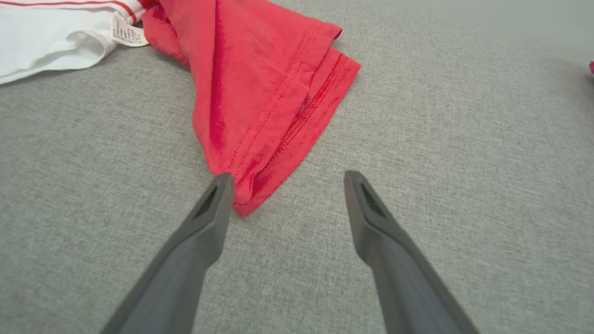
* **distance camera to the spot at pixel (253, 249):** 13.2 cm
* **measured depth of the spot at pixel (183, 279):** 6.8 cm
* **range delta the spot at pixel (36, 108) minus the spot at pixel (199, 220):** 7.7 cm
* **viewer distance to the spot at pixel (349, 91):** 20.1 cm
